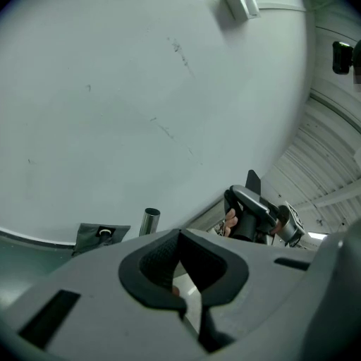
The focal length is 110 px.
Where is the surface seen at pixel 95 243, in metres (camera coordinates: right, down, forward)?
(-0.491, 0.364, 0.460)

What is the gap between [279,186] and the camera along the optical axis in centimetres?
279.5

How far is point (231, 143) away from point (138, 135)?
0.426 meters

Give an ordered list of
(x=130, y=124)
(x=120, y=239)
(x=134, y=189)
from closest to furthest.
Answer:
(x=130, y=124) < (x=134, y=189) < (x=120, y=239)

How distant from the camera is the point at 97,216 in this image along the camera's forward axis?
0.374 metres

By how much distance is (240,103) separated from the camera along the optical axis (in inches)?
12.63

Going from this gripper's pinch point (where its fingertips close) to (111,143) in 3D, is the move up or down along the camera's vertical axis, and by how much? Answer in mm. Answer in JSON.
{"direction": "up", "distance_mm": 144}

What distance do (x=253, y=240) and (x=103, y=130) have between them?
364 millimetres

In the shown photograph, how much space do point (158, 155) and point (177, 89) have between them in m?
0.194

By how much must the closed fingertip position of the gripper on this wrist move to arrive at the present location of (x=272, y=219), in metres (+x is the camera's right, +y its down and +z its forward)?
(0.150, 0.015, 0.033)

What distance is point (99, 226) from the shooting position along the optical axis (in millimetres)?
415

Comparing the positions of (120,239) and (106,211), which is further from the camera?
(120,239)

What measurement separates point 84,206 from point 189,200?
21.67 inches

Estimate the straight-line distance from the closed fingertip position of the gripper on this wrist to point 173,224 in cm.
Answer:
84.5

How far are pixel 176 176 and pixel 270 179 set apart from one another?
412.0 cm

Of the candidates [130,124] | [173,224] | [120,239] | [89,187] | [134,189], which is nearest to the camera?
[130,124]

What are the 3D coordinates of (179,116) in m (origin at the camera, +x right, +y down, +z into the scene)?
(-0.001, -0.177, 0.269)

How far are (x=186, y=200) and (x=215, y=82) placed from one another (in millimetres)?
591

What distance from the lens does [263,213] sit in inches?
6.02

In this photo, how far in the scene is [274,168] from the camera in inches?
97.48

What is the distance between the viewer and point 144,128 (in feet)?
0.803

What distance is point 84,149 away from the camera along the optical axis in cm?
19.8

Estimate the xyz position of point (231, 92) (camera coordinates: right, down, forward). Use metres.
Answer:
(0.170, -0.293, 0.274)

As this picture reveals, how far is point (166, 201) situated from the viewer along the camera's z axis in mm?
549

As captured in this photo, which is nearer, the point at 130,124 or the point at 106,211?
the point at 130,124

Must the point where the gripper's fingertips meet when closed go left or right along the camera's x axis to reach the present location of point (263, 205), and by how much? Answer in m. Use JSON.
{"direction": "right", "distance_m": 0.136}

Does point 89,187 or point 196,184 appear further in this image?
point 196,184
